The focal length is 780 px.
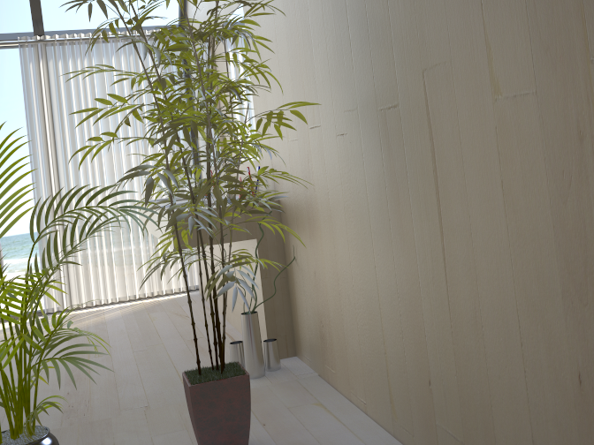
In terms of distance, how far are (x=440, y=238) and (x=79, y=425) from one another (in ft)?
6.17

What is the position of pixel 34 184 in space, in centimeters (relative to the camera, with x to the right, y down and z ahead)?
(-196, -29, 599)

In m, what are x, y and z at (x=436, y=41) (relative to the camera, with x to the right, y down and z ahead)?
(0.36, -0.47, 1.99)

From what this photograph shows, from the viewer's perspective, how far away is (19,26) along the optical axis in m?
15.6

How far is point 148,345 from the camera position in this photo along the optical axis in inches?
182

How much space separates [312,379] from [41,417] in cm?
115

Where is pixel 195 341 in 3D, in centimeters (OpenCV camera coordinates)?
(-34, 40, 274)

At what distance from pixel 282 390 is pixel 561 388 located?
1887mm

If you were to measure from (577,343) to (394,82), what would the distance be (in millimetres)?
1010

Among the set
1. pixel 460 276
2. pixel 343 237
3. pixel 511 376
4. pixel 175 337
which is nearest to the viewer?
pixel 511 376

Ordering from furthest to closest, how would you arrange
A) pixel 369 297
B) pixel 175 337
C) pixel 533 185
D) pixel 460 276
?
pixel 175 337
pixel 369 297
pixel 460 276
pixel 533 185

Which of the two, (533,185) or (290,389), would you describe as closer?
(533,185)

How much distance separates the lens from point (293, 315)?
3917 mm

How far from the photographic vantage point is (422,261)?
228cm

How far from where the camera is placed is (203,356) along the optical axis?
421cm

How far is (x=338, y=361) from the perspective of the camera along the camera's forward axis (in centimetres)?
326

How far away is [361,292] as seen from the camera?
112 inches

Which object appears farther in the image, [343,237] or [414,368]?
[343,237]

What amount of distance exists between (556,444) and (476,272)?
44 cm

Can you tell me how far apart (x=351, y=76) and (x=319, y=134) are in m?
0.48

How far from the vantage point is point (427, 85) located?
81.9 inches

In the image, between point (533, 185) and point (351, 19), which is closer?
point (533, 185)

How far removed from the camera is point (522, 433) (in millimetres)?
1858
